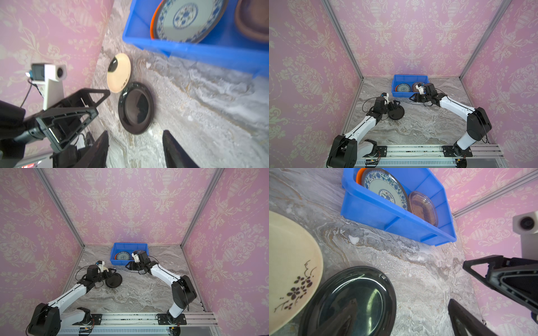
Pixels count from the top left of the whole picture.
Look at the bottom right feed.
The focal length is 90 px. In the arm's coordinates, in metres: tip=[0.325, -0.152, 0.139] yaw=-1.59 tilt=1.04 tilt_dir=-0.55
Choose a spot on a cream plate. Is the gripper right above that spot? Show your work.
Cream plate: pixel (291, 262)
Going straight down, the gripper lands at: (361, 297)
Offset right in the picture ≈ -0.105 m
Offset up in the picture ≈ 0.047 m
Picture right, in the arm's axes = (cos(yaw), sin(yaw)) = (cos(-1.59), sin(-1.59)) = (-0.019, -1.000)
Picture up, in the arm's axes = (-sin(yaw), cos(yaw)) = (1.000, -0.019)
Move = offset right × picture right + offset up × picture up = -0.105 × (-0.019, -1.000) + 0.047 × (1.000, -0.019) = (0.049, 0.104) m
Goal = tip + move = (0.325, -0.152) + (0.049, 0.104) = (0.374, -0.048) m
Distance to move = √(0.049² + 0.104²) = 0.115 m
Lined up (within 0.02 m)? 0.115 ≥ 0.02, so no
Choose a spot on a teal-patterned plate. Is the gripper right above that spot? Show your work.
Teal-patterned plate: pixel (385, 189)
Going straight down, the gripper lands at: (361, 297)
Offset right in the picture ≈ 0.019 m
Offset up in the picture ≈ 0.261 m
Picture right, in the arm's axes = (cos(yaw), sin(yaw)) = (cos(-1.59), sin(-1.59)) = (-0.019, -1.000)
Picture up, in the arm's axes = (-sin(yaw), cos(yaw)) = (1.000, -0.019)
Move = offset right × picture right + offset up × picture up = 0.019 × (-0.019, -1.000) + 0.261 × (1.000, -0.019) = (0.261, -0.024) m
Goal = tip + move = (0.325, -0.152) + (0.261, -0.024) = (0.586, -0.176) m
Distance to move = √(0.261² + (-0.024)²) = 0.262 m
Lined up (within 0.02 m)? 0.262 ≥ 0.02, so no
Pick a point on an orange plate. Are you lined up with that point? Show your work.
Orange plate: pixel (359, 176)
Going straight down, the gripper lands at: (361, 297)
Offset right in the picture ≈ -0.051 m
Offset up in the picture ≈ 0.230 m
Picture right, in the arm's axes = (cos(yaw), sin(yaw)) = (cos(-1.59), sin(-1.59)) = (-0.019, -1.000)
Picture up, in the arm's axes = (-sin(yaw), cos(yaw)) = (1.000, -0.019)
Move = offset right × picture right + offset up × picture up = -0.051 × (-0.019, -1.000) + 0.230 × (1.000, -0.019) = (0.231, 0.047) m
Goal = tip + move = (0.325, -0.152) + (0.231, 0.047) = (0.556, -0.105) m
Distance to move = √(0.231² + 0.047²) = 0.236 m
Lined up (within 0.02 m)? 0.236 ≥ 0.02, so no
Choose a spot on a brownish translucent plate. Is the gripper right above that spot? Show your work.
Brownish translucent plate: pixel (424, 207)
Going straight down, the gripper lands at: (361, 297)
Offset right in the picture ≈ 0.205 m
Offset up in the picture ≈ 0.317 m
Picture right, in the arm's axes = (cos(yaw), sin(yaw)) = (cos(-1.59), sin(-1.59)) = (-0.019, -1.000)
Picture up, in the arm's axes = (-sin(yaw), cos(yaw)) = (1.000, -0.019)
Move = offset right × picture right + offset up × picture up = 0.205 × (-0.019, -1.000) + 0.317 × (1.000, -0.019) = (0.313, -0.211) m
Goal = tip + move = (0.325, -0.152) + (0.313, -0.211) = (0.638, -0.363) m
Distance to move = √(0.313² + (-0.211)²) = 0.377 m
Lined up (within 0.02 m)? 0.377 ≥ 0.02, so no
